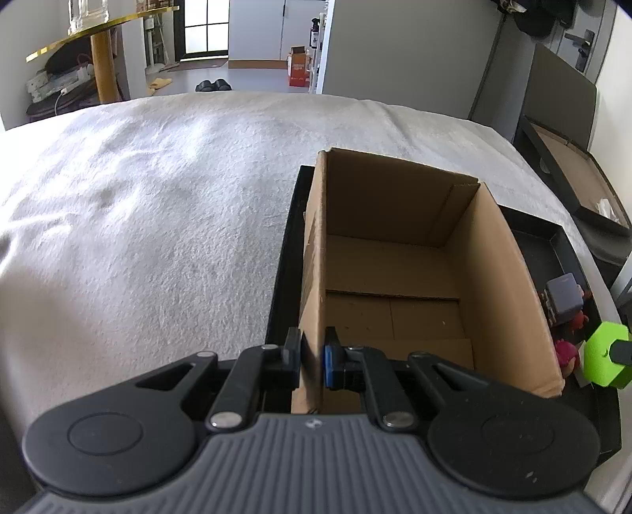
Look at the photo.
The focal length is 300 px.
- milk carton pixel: not found
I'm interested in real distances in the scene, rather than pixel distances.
- spatial distance the point at (459, 377) to the point at (452, 311): 18.3 cm
